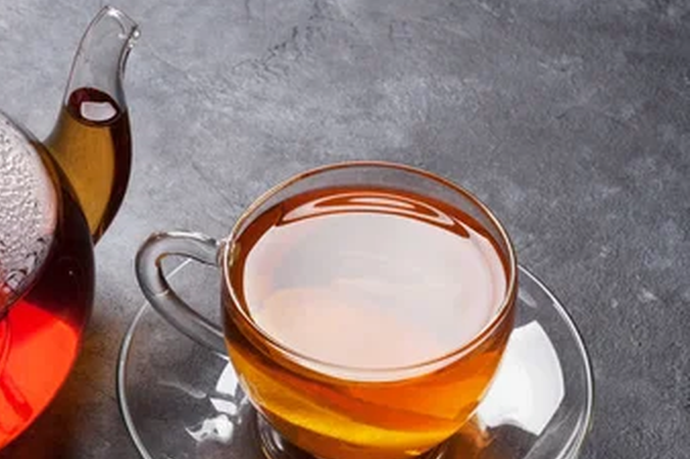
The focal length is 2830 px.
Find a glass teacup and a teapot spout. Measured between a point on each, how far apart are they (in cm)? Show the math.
Glass teacup: pixel (354, 313), depth: about 80.2 cm
Teapot spout: pixel (96, 121), depth: about 84.7 cm
Difference across the image: about 9.2 cm
Depth difference = 84.7 - 80.2 = 4.5 cm
Total distance = sqrt(difference across the image^2 + depth difference^2) = sqrt(9.2^2 + 4.5^2) = 10.2 cm
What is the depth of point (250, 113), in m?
0.948
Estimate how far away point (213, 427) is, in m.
0.840
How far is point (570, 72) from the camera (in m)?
0.962
